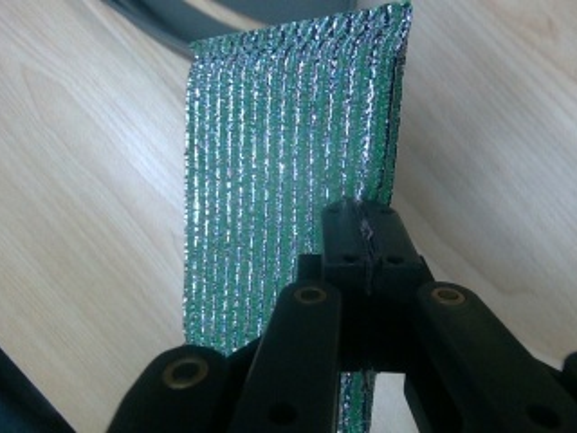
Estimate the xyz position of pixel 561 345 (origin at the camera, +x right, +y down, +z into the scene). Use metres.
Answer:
(0.150, 0.071, 0.203)

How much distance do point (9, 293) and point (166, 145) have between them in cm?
13.0

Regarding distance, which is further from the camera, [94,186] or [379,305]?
[94,186]

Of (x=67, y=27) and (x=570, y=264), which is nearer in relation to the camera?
(x=570, y=264)

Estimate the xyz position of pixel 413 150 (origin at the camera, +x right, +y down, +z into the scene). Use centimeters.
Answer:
(6.7, -3.5, 20.6)

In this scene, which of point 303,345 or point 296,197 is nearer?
point 303,345

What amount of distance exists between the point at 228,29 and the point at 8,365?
25.3cm

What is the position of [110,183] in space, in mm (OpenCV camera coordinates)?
(-100, -19, 230)

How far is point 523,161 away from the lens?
0.198m

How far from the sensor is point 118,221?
0.757 ft

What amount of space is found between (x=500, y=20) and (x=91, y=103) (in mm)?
226

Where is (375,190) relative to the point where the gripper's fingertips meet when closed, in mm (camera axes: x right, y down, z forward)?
(9, -14, 4)

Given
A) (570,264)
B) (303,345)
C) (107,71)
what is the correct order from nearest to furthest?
(303,345), (570,264), (107,71)

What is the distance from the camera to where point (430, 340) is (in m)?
0.064

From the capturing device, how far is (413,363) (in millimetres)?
73

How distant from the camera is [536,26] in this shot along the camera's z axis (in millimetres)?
192

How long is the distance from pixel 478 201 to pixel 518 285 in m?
0.051

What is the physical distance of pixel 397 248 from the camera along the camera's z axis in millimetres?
83

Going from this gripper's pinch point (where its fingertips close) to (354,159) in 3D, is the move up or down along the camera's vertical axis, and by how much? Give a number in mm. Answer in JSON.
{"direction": "up", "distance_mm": 24}

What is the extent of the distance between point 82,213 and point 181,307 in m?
0.078

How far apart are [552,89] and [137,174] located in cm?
22.8

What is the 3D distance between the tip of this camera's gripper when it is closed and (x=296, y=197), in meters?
0.028

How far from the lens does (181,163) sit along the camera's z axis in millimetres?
223

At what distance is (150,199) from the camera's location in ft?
0.745

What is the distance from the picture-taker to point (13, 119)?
0.772 feet

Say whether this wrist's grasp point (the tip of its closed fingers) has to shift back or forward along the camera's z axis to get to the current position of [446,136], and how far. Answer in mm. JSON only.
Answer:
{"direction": "forward", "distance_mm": 91}

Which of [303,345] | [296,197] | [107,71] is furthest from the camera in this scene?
[107,71]
